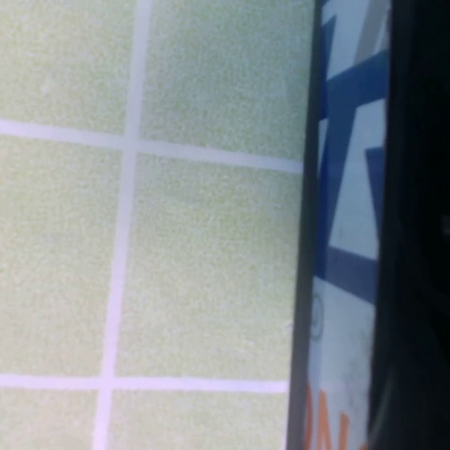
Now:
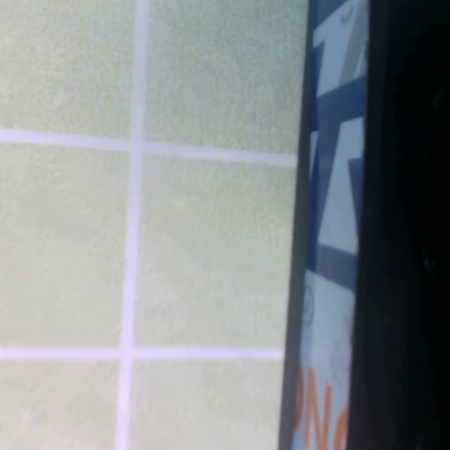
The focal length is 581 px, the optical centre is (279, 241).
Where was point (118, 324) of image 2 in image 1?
[99, 346]
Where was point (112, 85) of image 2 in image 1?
[106, 72]
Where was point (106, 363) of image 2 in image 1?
[82, 392]
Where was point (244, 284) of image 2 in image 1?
[246, 305]
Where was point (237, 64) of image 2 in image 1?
[249, 58]
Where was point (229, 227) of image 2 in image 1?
[231, 240]
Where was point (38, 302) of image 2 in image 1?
[8, 317]
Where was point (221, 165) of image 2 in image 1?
[226, 170]
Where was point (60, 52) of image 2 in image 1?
[49, 33]
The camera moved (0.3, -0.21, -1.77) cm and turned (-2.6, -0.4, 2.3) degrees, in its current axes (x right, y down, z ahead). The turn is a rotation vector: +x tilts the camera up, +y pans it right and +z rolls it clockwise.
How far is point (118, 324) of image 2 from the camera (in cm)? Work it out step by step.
Match in image 1: (99, 346)
Lens distortion: small
Corrected for the turn = (99, 346) rotated by (2.6, 0.4, -2.3) degrees = (109, 326)
Disparity in x = 109 - 118 = -9 px, too small to triangulate
Depth ≈ 14.3 cm
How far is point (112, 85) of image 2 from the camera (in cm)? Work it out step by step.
Match in image 1: (106, 72)
Lens distortion: small
Corrected for the turn = (106, 72) rotated by (2.6, 0.4, -2.3) degrees = (101, 51)
Disparity in y = 51 - 85 = -34 px
Pixels from centre = 51 - 241 = -190 px
Depth = (focal length · move down - pixels from centre · move ahead) / disparity = (581 · (-0.21) - (-190) · (-1.77)) / (-34) = (-122.01 - 336.3) / (-34) = -458.31 / (-34) = 13.5 cm
